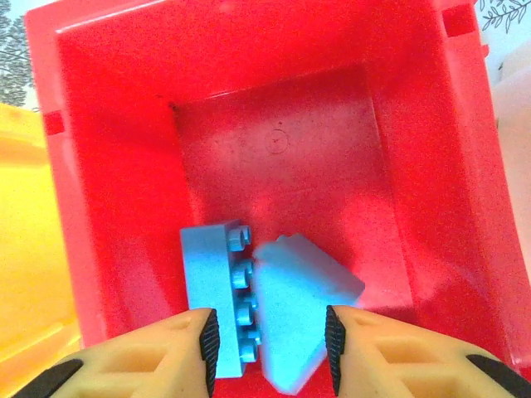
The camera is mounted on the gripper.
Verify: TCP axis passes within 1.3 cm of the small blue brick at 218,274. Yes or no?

No.

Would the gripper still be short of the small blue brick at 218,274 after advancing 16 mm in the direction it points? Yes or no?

Yes.

